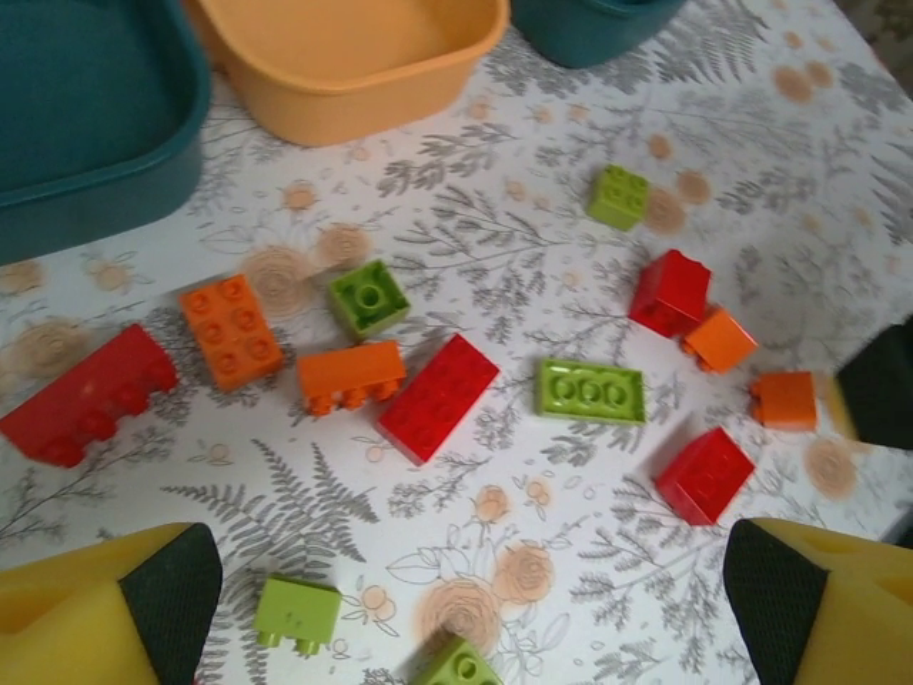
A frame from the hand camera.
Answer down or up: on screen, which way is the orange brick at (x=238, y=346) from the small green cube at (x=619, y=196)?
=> down
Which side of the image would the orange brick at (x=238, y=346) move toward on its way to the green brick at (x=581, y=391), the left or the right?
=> right
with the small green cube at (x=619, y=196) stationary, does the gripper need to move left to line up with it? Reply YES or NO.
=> NO
